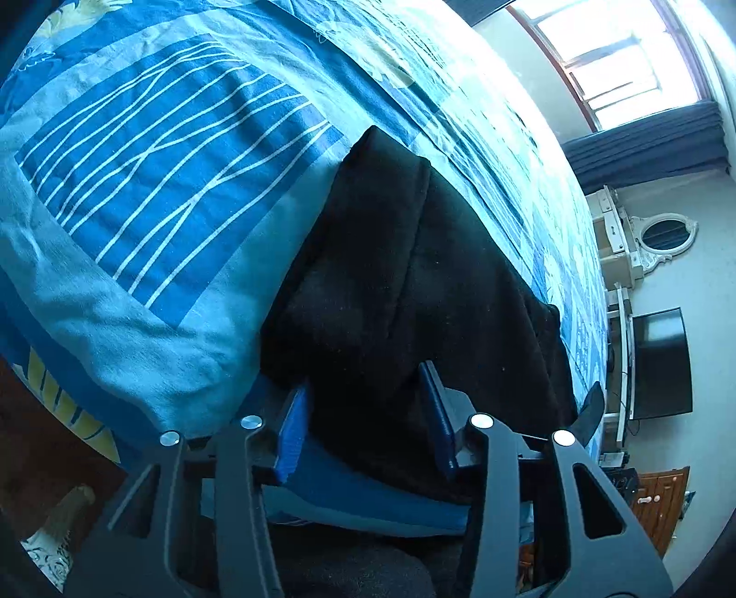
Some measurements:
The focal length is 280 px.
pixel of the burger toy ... not visible
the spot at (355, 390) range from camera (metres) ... 0.107
